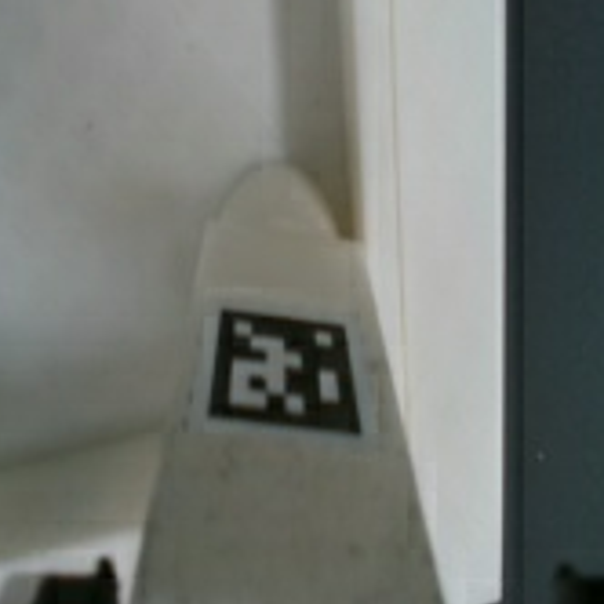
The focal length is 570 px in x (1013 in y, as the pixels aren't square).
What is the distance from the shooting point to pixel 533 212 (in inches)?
5.71

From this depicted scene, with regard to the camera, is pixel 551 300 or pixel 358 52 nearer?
pixel 358 52

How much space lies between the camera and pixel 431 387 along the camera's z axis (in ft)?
0.398

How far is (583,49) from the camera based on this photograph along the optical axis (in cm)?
13.8

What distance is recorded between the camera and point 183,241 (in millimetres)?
140

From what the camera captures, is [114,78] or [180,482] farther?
[114,78]

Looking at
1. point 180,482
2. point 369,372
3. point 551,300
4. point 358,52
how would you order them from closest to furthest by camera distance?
point 180,482
point 369,372
point 358,52
point 551,300

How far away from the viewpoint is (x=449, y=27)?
0.107 m

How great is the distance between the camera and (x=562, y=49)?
0.450 feet

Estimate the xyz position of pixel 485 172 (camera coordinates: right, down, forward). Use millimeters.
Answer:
(36, -14, 113)

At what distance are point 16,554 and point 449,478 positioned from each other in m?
0.096

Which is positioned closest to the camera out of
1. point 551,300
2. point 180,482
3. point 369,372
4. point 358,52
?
point 180,482

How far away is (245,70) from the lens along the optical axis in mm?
132

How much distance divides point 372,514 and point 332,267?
0.146 ft

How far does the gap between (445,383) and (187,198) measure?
64mm

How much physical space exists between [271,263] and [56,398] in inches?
2.93

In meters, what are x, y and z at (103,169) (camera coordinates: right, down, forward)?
(-0.047, -0.018, 0.135)

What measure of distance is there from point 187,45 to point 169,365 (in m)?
0.045

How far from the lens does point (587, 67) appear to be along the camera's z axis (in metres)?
0.139

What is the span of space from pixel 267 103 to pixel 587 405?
0.098m

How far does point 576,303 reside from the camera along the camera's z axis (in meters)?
0.151

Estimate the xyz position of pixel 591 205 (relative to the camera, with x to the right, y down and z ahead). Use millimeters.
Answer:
(73, -14, 146)
